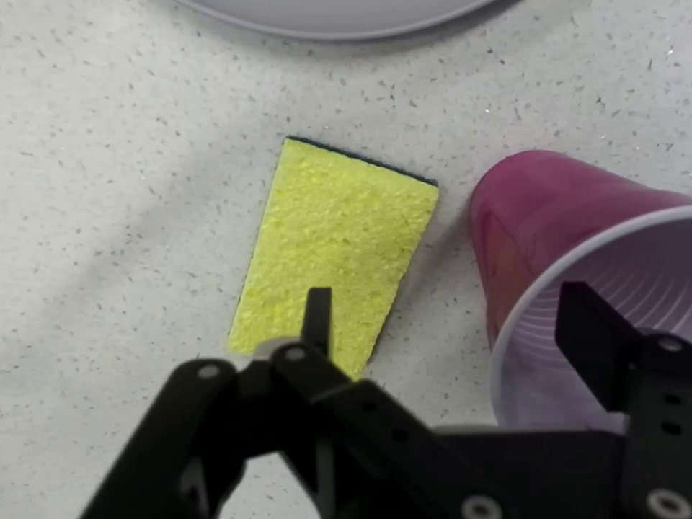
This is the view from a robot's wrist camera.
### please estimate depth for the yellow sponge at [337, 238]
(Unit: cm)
Close to 23 centimetres.

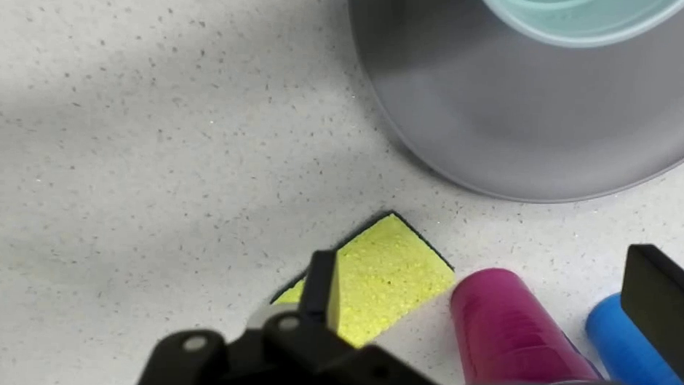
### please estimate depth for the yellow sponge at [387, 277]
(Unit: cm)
Close to 35 centimetres.

